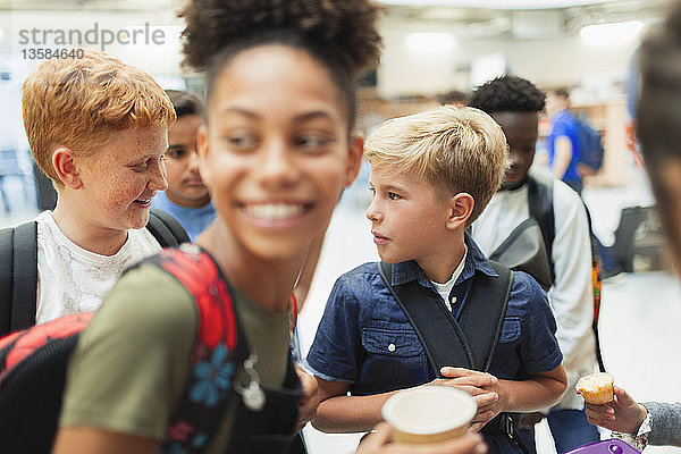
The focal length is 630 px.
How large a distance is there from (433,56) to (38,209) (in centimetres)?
1221

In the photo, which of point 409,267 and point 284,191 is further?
point 409,267

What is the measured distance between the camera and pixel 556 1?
1259cm

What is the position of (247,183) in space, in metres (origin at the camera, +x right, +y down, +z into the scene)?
(-0.11, -0.05, 0.77)

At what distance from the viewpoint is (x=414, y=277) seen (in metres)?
1.47

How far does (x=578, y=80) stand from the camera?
14633mm

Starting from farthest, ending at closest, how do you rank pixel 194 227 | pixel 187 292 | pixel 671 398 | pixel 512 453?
pixel 671 398, pixel 194 227, pixel 512 453, pixel 187 292

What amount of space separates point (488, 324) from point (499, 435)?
0.27m

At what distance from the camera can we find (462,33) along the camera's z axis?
1514 centimetres

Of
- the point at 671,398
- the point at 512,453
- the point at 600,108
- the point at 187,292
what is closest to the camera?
the point at 187,292

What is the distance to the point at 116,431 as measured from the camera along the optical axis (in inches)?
25.8

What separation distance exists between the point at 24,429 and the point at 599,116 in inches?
503

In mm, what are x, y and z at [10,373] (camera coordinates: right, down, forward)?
(-395, 176, 752)

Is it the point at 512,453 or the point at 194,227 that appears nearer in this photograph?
the point at 512,453

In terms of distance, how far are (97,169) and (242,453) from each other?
87 cm

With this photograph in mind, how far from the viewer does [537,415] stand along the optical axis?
5.51 feet

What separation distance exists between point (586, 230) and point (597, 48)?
542 inches

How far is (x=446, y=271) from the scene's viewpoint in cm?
151

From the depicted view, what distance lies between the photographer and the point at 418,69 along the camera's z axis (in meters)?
14.7

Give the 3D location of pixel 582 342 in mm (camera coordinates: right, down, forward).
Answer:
(845, 402, 2188)

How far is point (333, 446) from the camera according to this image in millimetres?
2971

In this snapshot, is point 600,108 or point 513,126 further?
point 600,108

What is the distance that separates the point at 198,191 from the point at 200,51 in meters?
1.48
